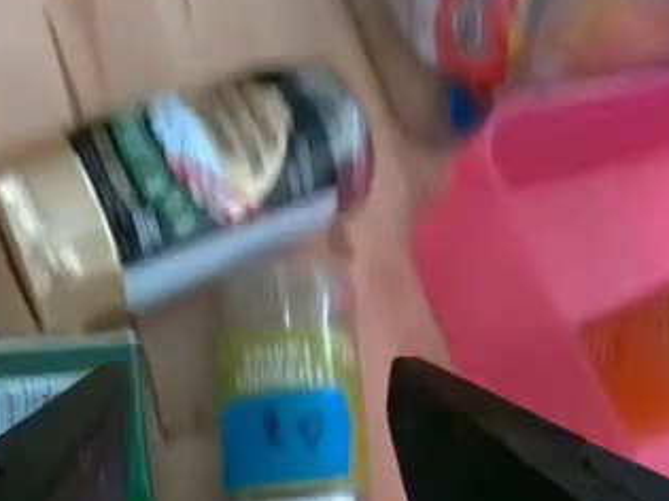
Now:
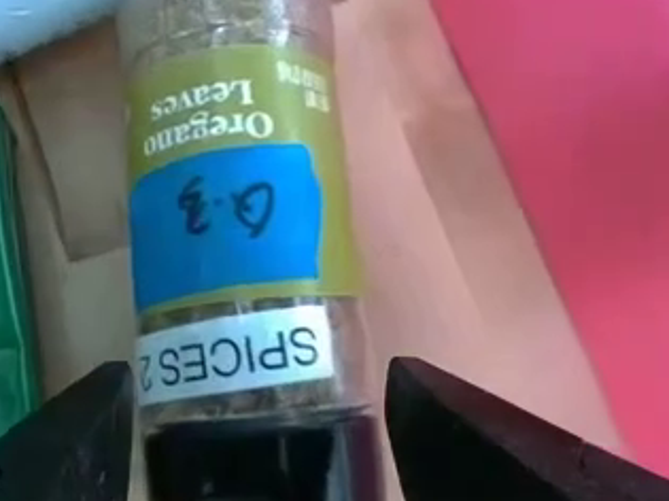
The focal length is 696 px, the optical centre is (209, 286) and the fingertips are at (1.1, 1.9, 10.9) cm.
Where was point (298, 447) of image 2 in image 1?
out of view
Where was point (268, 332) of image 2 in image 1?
out of view
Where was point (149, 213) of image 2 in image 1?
[240, 426]
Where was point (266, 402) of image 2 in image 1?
out of view
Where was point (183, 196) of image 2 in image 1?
[265, 418]
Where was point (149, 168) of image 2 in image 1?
[240, 395]
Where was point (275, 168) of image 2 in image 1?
[324, 404]
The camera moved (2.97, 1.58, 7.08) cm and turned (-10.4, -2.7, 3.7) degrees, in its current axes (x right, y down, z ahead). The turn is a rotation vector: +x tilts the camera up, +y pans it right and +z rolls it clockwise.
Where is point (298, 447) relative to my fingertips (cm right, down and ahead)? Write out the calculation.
Same point in image 1: out of view, so can't triangulate
Depth by eye ≈ 11.7 cm
Right of the camera = (x - centre x) · depth / focal length = (298 - 209) · 11.7 / 696 = 1.5 cm
Down from the camera = (y - centre y) · depth / focal length = (447 - 286) · 11.7 / 696 = 2.7 cm
Offset = (right, down, depth) - fingertips = (1.5, 2.7, 11.7) - (1.1, 1.9, 10.9) = (0.4, 0.8, 0.8) cm
Would the fingertips close on that exact spot? maybe
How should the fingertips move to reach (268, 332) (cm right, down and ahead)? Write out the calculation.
Same point in image 1: out of view, so can't triangulate
Depth by eye ≈ 11.7 cm
Right of the camera = (x - centre x) · depth / focal length = (268 - 209) · 11.7 / 696 = 1.0 cm
Down from the camera = (y - centre y) · depth / focal length = (332 - 286) · 11.7 / 696 = 0.8 cm
Offset = (right, down, depth) - fingertips = (1.0, 0.8, 11.7) - (1.1, 1.9, 10.9) = (-0.1, -1.1, 0.8) cm
Would the fingertips close on that exact spot? maybe
